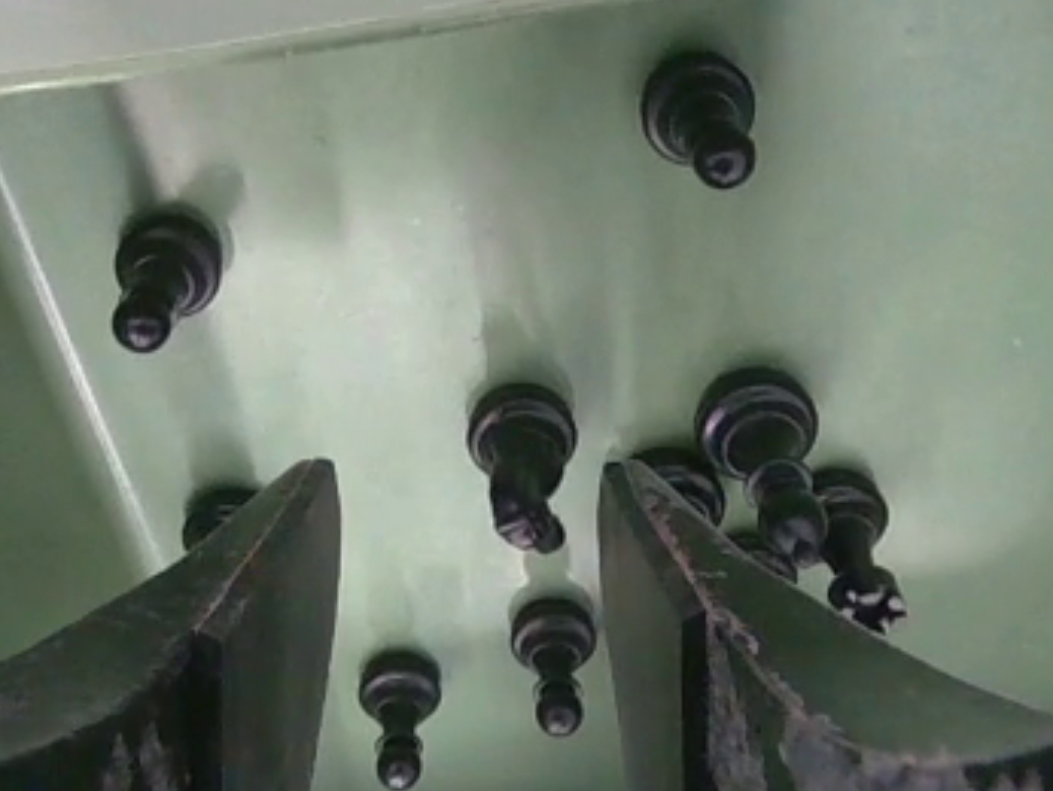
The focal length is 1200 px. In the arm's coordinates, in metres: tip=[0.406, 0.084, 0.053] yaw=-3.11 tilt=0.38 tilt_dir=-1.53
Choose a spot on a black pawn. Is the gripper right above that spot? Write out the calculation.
Black pawn: at (168, 263)
Where the gripper would land: (464, 335)
Offset right in the image ≈ -0.042 m
Offset up in the image ≈ 0.017 m
Image right, in the arm's axes = (cos(yaw), sin(yaw)) = (cos(-3.11), sin(-3.11)) = (-1.000, -0.032)
Image up, in the arm's axes = (-sin(yaw), cos(yaw)) = (0.032, -1.000)
Move = offset right × image right + offset up × image up = -0.042 × (-1.000, -0.032) + 0.017 × (0.032, -1.000) = (0.043, -0.016) m
Target = tip + move = (0.406, 0.084) + (0.043, -0.016) = (0.449, 0.068) m
Distance to move = √(0.043² + (-0.016)²) = 0.046 m
Lined up (within 0.02 m)? 0.046 ≥ 0.02, so no
